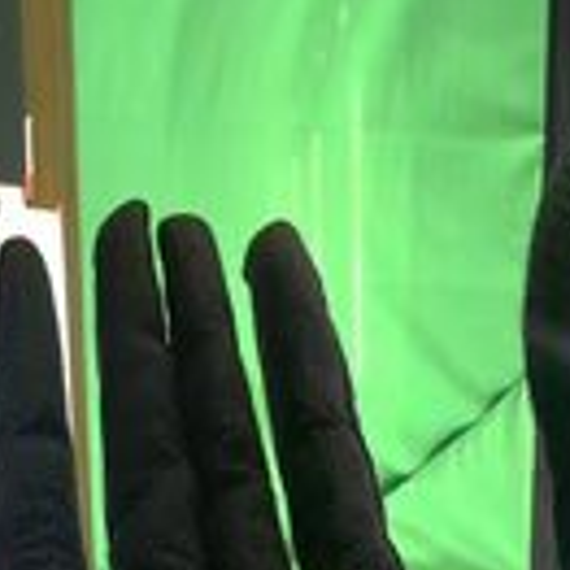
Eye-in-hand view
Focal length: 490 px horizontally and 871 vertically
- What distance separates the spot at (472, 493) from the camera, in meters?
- 1.411 meters, roughly.
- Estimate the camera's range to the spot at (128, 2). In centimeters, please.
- Maybe 119.3 centimeters.
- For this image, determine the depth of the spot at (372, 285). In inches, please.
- Roughly 49.9 inches.
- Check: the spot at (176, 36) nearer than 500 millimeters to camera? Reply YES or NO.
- NO
